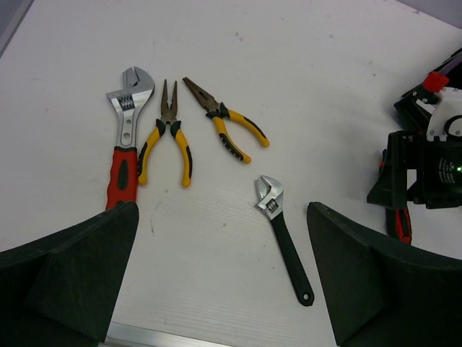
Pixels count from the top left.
Operator: If the photo is trimmed a little at a time from the top, which of the black-handled adjustable wrench seen at (283, 239) or the red-handled adjustable wrench seen at (124, 148) gets cut off first?
Robot: the red-handled adjustable wrench
Operator: If this image were shown on a transparent display and viewed from its front, is the red-handled adjustable wrench seen at (124, 148) to the right or left of the black-handled adjustable wrench seen at (283, 239)?
Robot: left
Operator: Which way, right or left, should a helper shove the black-handled adjustable wrench seen at (283, 239), as seen by the camera, so the gap between it and the gripper shrinks?
Robot: left
